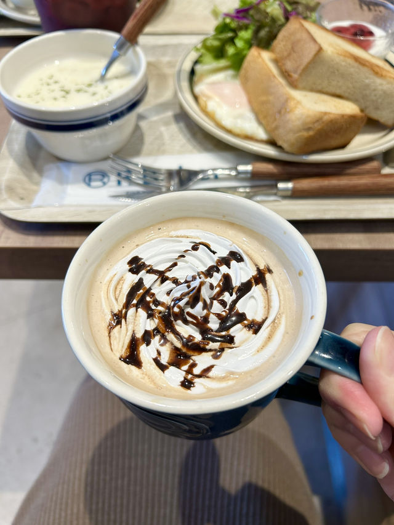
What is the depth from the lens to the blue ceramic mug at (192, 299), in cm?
16.6
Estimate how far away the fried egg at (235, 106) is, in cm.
34.4
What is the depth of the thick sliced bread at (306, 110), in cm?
31.5
